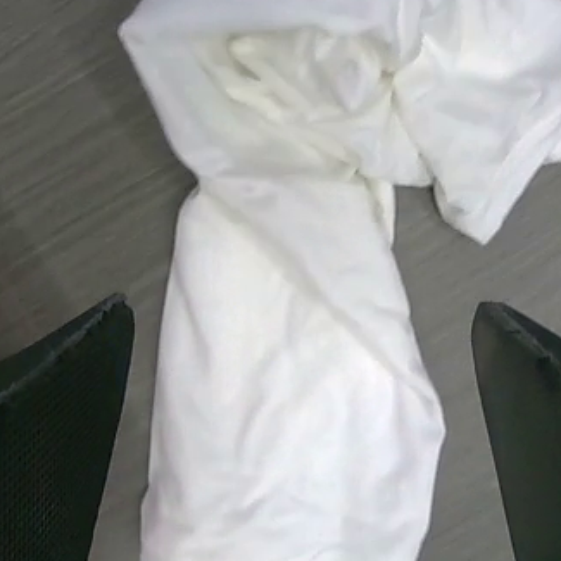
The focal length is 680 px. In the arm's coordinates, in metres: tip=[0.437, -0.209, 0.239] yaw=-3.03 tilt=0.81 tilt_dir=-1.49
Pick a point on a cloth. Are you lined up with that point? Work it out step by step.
Cloth: pixel (335, 45)
Where the gripper would land, going straight down: (301, 235)
Gap right in the image: about 0.015 m
Gap up in the image: about 0.085 m
Image right, in the arm's axes = (cos(yaw), sin(yaw)) = (cos(-3.03), sin(-3.03)) = (-0.994, -0.111)
Image up, in the arm's axes = (-sin(yaw), cos(yaw)) = (0.111, -0.994)
Move = gap right * image right + gap up * image up = 0.015 * (-0.994, -0.111) + 0.085 * (0.111, -0.994) = (-0.005, -0.086) m
Target = tip + move = (0.437, -0.209) + (-0.005, -0.086) = (0.432, -0.295) m
Distance to move = sqrt((-0.005)^2 + (-0.086)^2) = 0.086 m
Lined up (within 0.02 m)? 0.086 >= 0.02, so no
